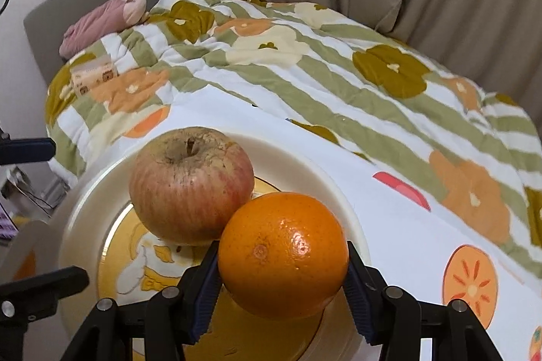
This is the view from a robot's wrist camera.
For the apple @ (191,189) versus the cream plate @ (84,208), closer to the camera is the apple.
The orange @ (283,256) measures 2.1 inches across.
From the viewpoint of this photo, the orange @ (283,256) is 3.2 inches away.
